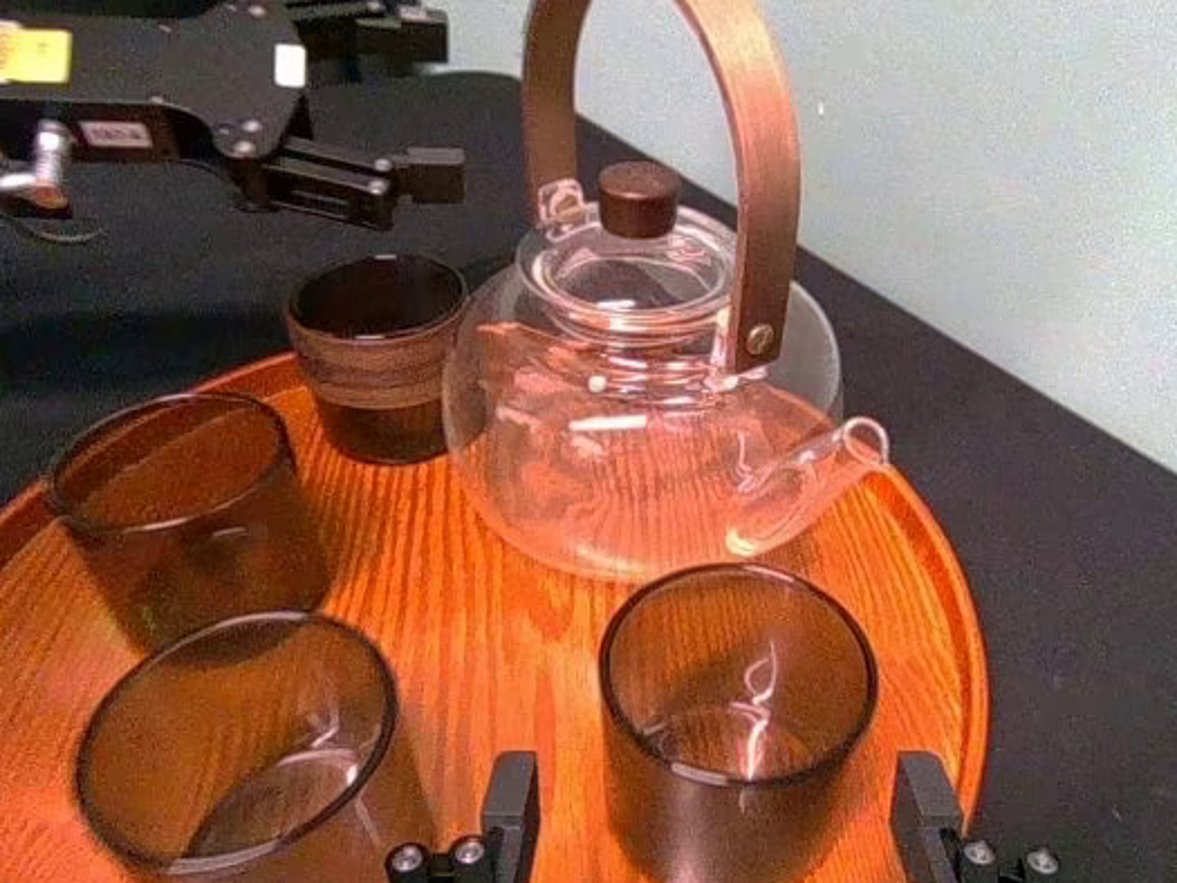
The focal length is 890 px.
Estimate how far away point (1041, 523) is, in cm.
34.2
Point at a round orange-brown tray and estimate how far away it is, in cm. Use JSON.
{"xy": [489, 635], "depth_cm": 28.6}
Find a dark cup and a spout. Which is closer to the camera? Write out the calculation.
Dark cup: at (364, 303), depth ≈ 36.2 cm
Spout: at (788, 494), depth ≈ 26.5 cm
Comparison: 26.5 < 36.2
Answer: spout
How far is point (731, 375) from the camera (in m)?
0.26
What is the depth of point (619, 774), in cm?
20.3
